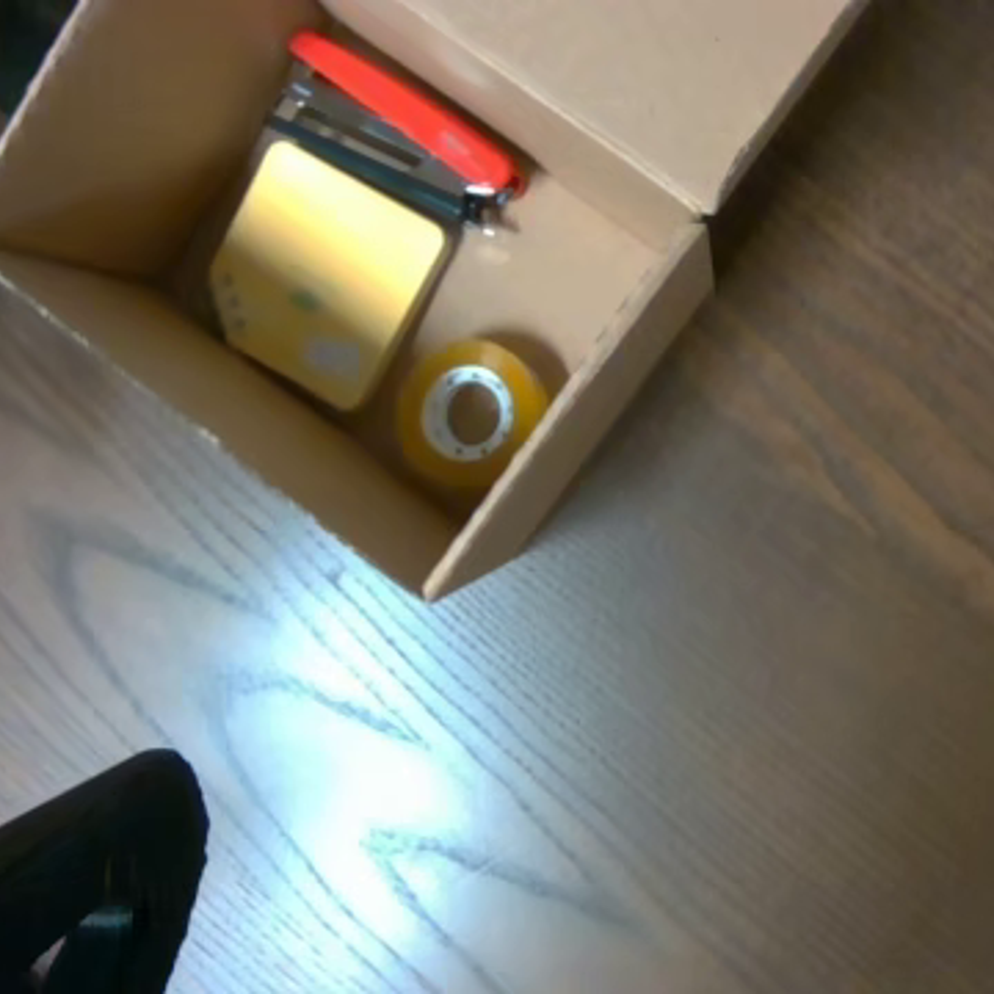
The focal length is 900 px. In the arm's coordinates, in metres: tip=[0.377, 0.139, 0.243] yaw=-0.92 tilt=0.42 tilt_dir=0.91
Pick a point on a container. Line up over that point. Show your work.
Container: at (570, 415)
Where the gripper would land: (696, 571)
Error right in the picture ≈ -0.032 m
Error up in the picture ≈ 0.053 m
Picture right, in the arm's axes = (cos(yaw), sin(yaw)) = (cos(-0.92), sin(-0.92)) = (0.606, -0.796)
Picture up, in the arm's axes = (-sin(yaw), cos(yaw)) = (0.796, 0.606)
Move = error right · picture right + error up · picture up = -0.032 · (0.606, -0.796) + 0.053 · (0.796, 0.606) = (0.023, 0.058) m
New position = tip + move = (0.377, 0.139) + (0.023, 0.058) = (0.400, 0.197) m
Length of the move = √(0.023² + 0.058²) = 0.062 m
Lined up before moving (within 0.02 m)? 0.062 ≥ 0.02, so no
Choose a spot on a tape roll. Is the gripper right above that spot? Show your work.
Tape roll: at (470, 412)
Where the gripper would land: (696, 571)
Error right in the picture ≈ -0.086 m
Error up in the picture ≈ 0.060 m
Picture right, in the arm's axes = (cos(yaw), sin(yaw)) = (cos(-0.92), sin(-0.92)) = (0.606, -0.796)
Picture up, in the arm's axes = (-sin(yaw), cos(yaw)) = (0.796, 0.606)
Move = error right · picture right + error up · picture up = -0.086 · (0.606, -0.796) + 0.060 · (0.796, 0.606) = (-0.004, 0.105) m
New position = tip + move = (0.377, 0.139) + (-0.004, 0.105) = (0.373, 0.244) m
Length of the move = √((-0.004)² + 0.105²) = 0.105 m
Lined up (within 0.02 m)? 0.105 ≥ 0.02, so no
